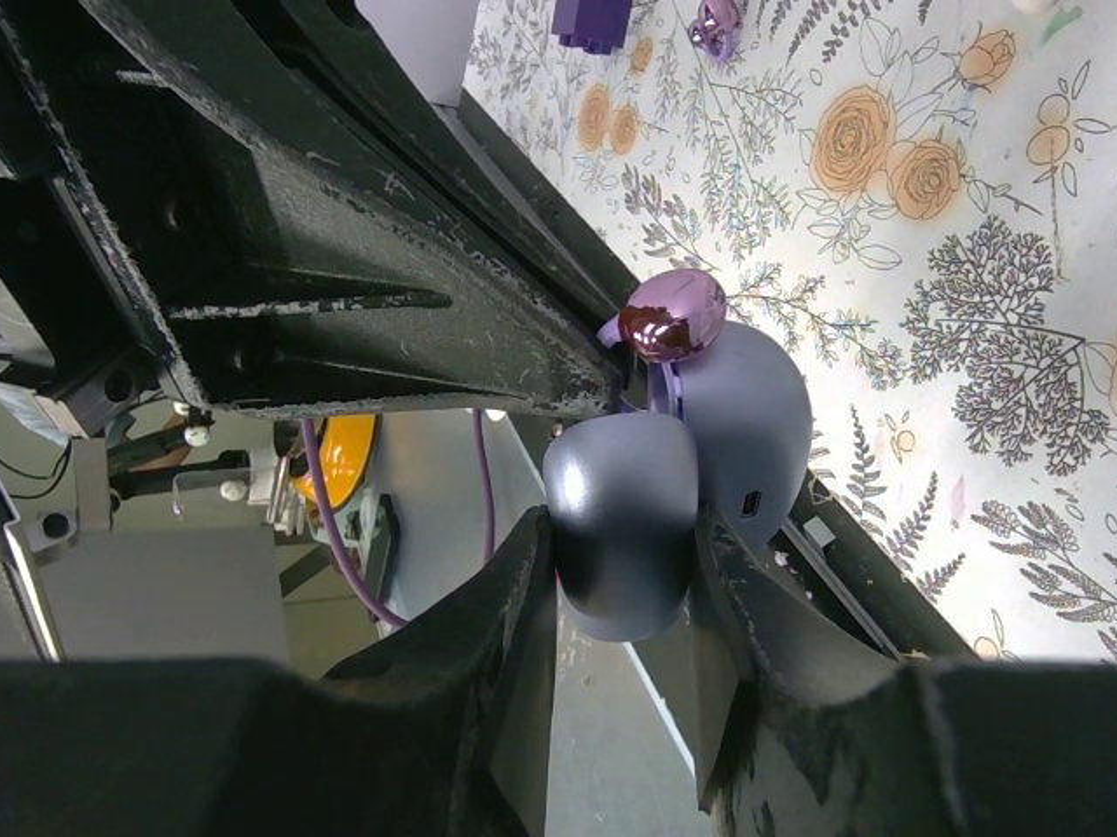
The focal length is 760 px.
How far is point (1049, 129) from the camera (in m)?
0.222
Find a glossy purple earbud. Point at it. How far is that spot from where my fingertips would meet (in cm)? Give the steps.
Where the fingertips would meet: at (624, 520), depth ≈ 14.9 cm
Glossy purple earbud: at (669, 321), depth ≈ 12.4 cm
Ahead = object depth - fingertip depth = 12.4 - 14.9 = -2.5 cm
Right of the fingertips ≈ 0.7 cm
Down from the fingertips ≈ -3.6 cm
Total distance = √(ahead² + right² + down²) = √((-2.5)² + 0.7² + (-3.6)²) = 4.4 cm
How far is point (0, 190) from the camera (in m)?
0.119
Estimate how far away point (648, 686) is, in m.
0.401
